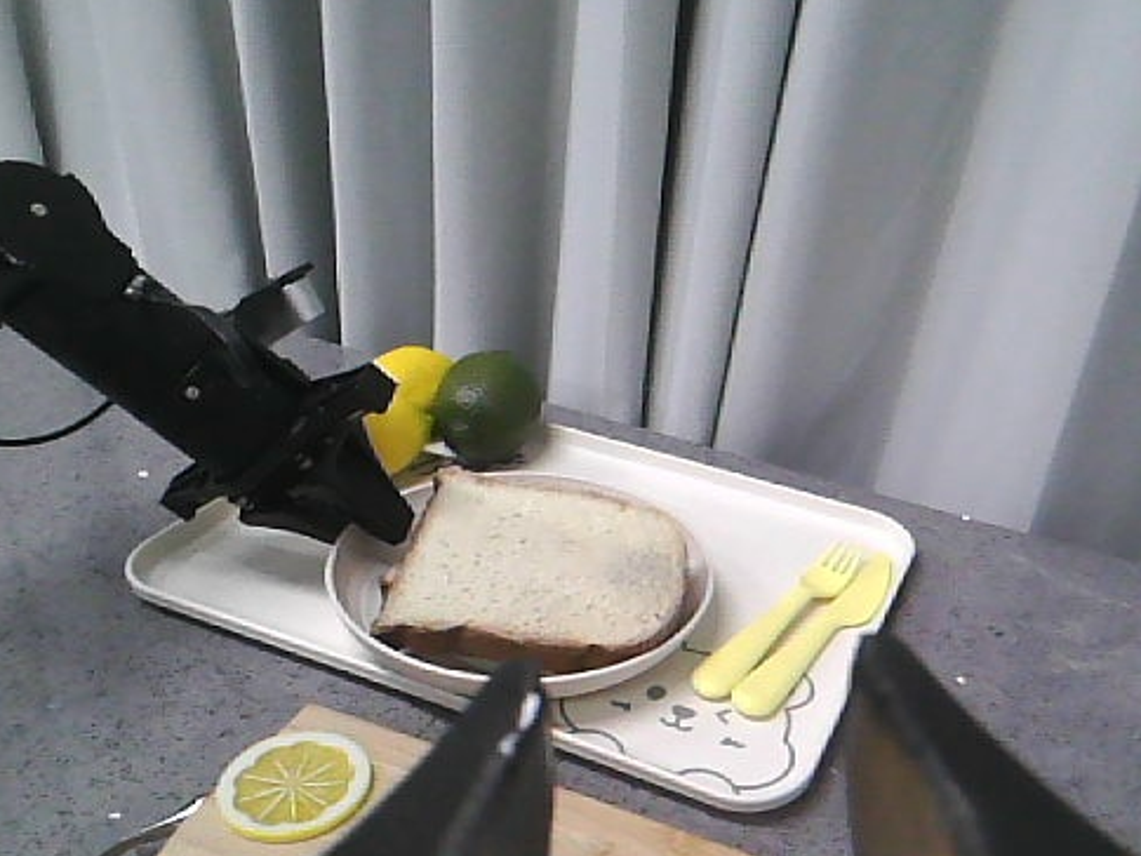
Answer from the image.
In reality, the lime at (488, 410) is 6.3 centimetres wide.
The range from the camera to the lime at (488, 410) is 70.7 centimetres.
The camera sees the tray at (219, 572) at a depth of 61.6 centimetres.
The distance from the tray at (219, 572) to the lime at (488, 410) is 17.7 centimetres.
